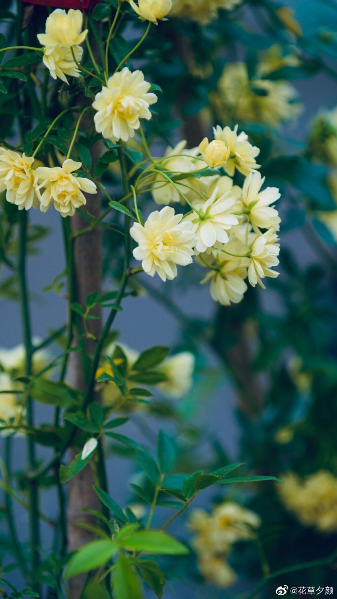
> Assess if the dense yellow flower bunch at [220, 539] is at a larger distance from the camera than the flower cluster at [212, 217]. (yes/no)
Yes.
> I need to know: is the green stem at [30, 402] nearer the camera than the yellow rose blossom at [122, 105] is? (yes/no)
No.
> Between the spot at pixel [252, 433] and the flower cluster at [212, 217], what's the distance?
289 millimeters.
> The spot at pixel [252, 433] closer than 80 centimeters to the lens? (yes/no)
Yes.
